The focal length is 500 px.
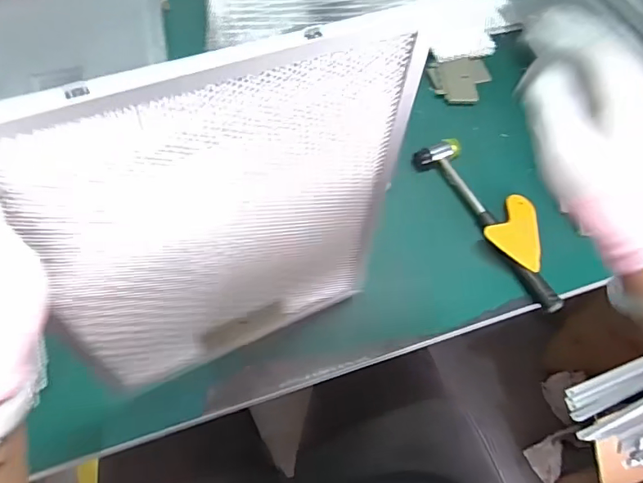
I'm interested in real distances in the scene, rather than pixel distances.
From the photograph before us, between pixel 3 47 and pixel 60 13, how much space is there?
93mm

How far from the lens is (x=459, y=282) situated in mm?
624

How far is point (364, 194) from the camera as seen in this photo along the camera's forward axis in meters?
0.39

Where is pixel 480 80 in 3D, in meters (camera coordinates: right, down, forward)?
(0.227, -0.230, 0.702)

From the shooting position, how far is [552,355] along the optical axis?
122.7 cm

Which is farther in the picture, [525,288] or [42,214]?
[525,288]

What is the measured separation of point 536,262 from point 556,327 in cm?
71.3

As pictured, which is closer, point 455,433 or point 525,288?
point 525,288

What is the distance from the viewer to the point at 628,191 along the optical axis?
0.990 feet

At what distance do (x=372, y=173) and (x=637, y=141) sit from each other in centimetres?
16.6

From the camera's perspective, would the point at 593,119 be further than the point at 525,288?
No

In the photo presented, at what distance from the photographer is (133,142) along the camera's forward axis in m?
0.26

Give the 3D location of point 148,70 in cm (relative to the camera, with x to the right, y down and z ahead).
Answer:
(-7.6, -7.5, 21.4)

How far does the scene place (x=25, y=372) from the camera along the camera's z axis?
26.1 centimetres

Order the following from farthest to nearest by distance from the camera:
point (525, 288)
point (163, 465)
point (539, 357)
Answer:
point (539, 357) > point (163, 465) > point (525, 288)

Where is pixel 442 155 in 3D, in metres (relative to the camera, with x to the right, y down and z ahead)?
(0.156, -0.112, 0.637)

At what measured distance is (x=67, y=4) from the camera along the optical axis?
0.67 metres

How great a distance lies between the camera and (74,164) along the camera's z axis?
248 millimetres

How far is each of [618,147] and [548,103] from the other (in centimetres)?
4.7

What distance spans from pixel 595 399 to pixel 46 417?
0.70 meters

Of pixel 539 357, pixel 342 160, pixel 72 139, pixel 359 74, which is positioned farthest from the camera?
pixel 539 357

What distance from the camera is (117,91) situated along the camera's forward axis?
0.695ft

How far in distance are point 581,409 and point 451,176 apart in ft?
1.32
